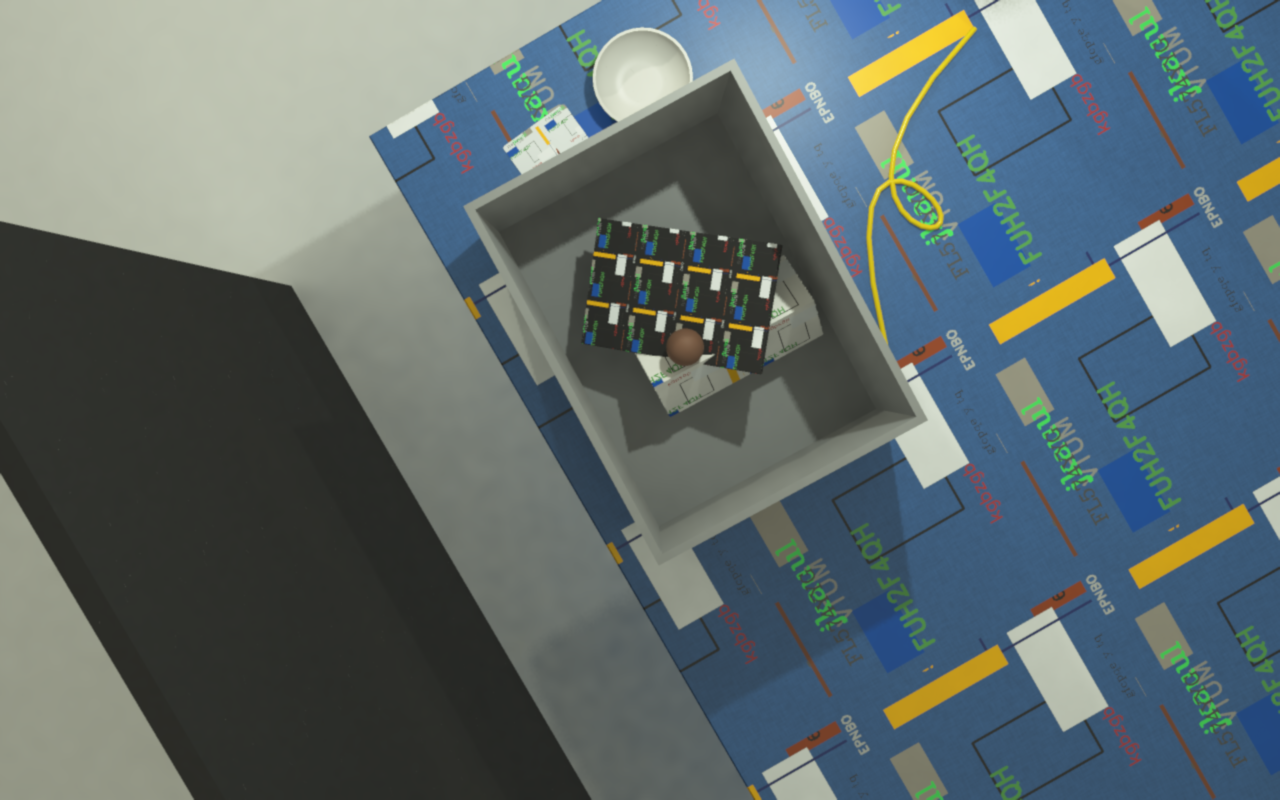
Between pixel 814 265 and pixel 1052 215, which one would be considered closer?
pixel 814 265

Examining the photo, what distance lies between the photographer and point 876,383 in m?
1.395

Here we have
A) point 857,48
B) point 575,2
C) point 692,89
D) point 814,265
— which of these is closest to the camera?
point 692,89

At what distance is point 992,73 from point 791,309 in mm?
377

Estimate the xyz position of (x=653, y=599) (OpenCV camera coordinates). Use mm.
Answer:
(16, 230, 1498)

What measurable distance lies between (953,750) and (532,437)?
87.6 cm

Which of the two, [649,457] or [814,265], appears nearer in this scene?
[814,265]

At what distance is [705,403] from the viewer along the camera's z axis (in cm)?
148.8

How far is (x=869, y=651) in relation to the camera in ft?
4.919

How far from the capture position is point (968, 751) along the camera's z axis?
1.503 meters

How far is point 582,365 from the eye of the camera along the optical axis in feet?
4.878

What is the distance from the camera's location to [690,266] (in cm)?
138.6

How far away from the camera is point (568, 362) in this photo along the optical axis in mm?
1456

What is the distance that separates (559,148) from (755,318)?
0.313 metres

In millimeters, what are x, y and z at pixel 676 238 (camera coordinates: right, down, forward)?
(39, -172, 1387)

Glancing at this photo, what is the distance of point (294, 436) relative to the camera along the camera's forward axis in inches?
64.61

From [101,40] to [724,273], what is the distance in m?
1.268

